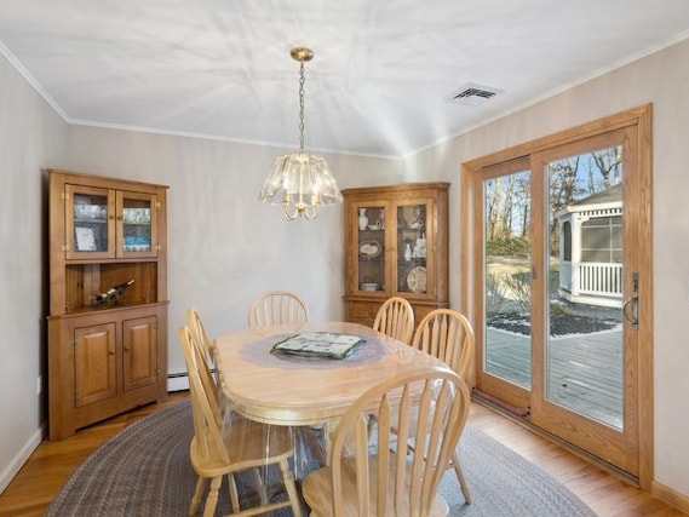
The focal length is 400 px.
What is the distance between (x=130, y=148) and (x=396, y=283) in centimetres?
264

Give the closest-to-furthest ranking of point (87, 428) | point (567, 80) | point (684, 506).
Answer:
1. point (684, 506)
2. point (567, 80)
3. point (87, 428)

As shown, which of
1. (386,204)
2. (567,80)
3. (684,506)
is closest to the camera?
(684,506)

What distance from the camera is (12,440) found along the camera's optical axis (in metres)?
2.34

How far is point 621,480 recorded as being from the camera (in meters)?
2.18

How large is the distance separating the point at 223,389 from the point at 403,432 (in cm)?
79

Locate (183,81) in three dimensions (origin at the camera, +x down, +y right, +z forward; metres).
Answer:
(-1.12, -1.01, 2.58)

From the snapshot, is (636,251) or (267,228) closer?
(636,251)

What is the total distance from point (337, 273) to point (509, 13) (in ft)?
9.45

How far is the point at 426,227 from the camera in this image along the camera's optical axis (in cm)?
370

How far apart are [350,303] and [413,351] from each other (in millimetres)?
1959

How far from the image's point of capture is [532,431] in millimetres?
2788

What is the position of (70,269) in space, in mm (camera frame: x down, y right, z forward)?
(84, -2099, 3171)

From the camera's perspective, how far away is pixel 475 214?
136 inches

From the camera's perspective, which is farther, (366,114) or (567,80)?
(366,114)

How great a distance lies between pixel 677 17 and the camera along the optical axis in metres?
1.79

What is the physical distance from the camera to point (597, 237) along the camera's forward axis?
2438 millimetres

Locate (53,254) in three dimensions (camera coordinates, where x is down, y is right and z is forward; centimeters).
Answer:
(-2, -195, 278)

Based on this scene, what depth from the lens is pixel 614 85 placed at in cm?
226

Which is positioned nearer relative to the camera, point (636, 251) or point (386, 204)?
point (636, 251)

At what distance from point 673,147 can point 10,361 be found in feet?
12.3

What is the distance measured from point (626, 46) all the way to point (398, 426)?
226 centimetres

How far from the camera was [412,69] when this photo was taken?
2358 millimetres
